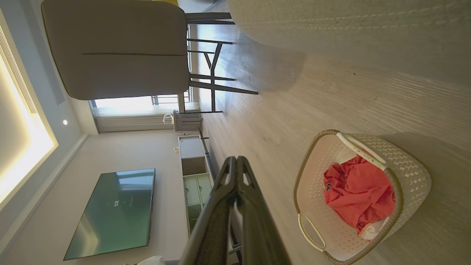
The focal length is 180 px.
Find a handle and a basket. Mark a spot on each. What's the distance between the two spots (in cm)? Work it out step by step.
Handle: pixel (352, 142), depth ≈ 35.6 cm
Basket: pixel (344, 247), depth ≈ 44.4 cm
Gap in the image plane ≈ 27.2 cm
Depth gap = 44.4 − 35.6 = 8.8 cm
Distance = √(gap in the image plane² + depth gap²) = √(27.2² + 8.8²) = 28.6 cm
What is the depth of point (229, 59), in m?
1.70
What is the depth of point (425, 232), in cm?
35.1
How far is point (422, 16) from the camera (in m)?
0.11
